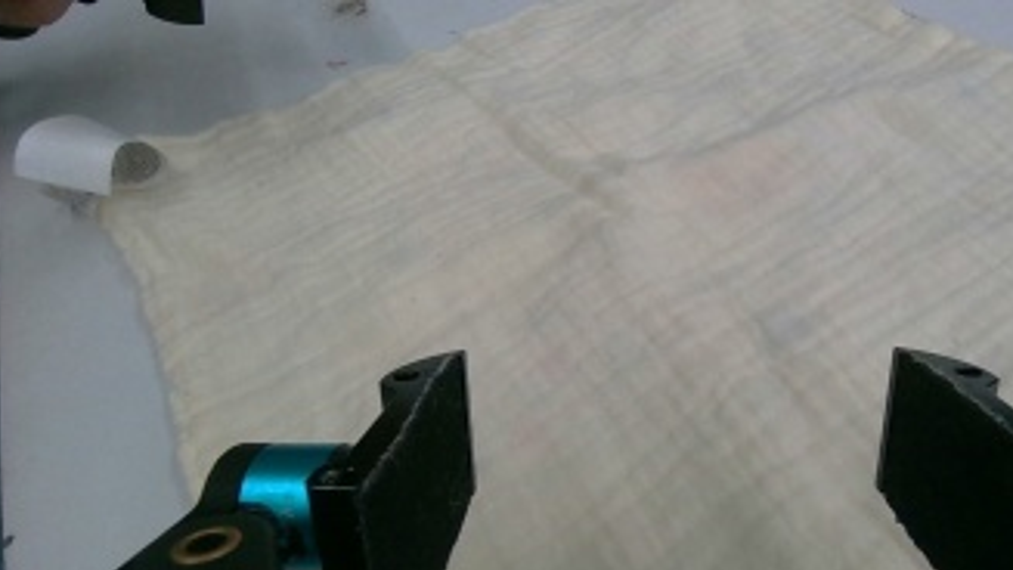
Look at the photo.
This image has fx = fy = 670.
1. Looking at the tag @ (x=78, y=156), how wide is it?
That'd be about 2.7 centimetres.
2. Q: distance between the cloth @ (x=679, y=311) and the tag @ (x=78, y=156)?
Best guess: 21.3 centimetres.
3. What's the camera's distance to the tag @ (x=78, y=156)?
Its depth is about 22.9 centimetres.
4. Depth to the cloth @ (x=679, y=311), please.
Looks like 18.7 centimetres.
